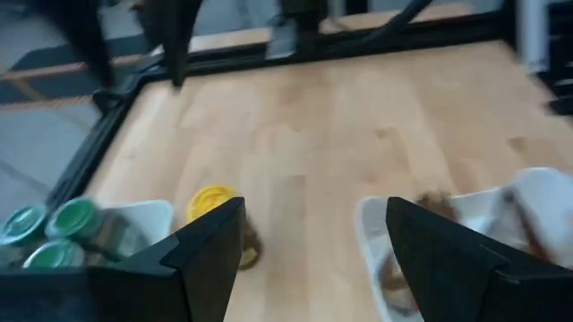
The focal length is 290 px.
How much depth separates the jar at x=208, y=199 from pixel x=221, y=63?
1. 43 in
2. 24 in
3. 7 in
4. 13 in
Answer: 4
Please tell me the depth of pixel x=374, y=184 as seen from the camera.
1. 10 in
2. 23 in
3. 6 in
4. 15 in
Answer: 4
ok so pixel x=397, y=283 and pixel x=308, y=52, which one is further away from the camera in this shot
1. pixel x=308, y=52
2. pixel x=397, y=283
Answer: 1
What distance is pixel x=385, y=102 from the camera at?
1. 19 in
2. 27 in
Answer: 1
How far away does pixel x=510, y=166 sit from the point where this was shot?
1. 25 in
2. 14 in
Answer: 2
